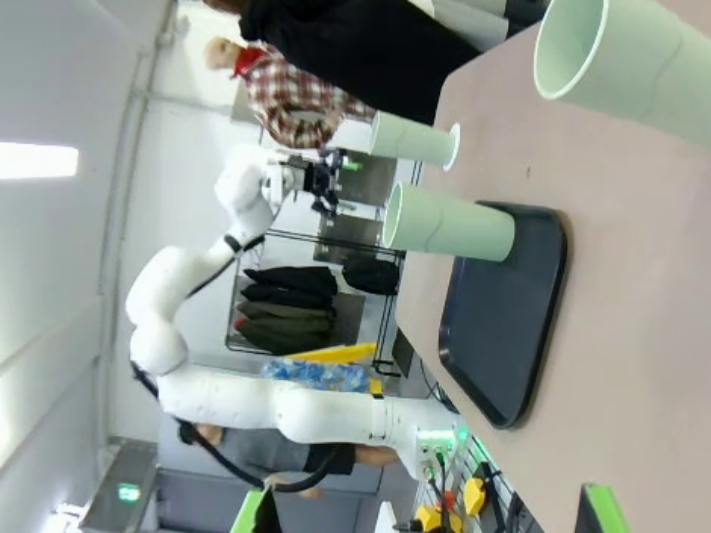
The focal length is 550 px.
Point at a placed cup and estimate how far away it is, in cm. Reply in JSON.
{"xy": [433, 223], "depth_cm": 65.4}
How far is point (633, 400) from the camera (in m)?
0.43
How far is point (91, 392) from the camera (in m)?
4.00
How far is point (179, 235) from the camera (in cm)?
417.2
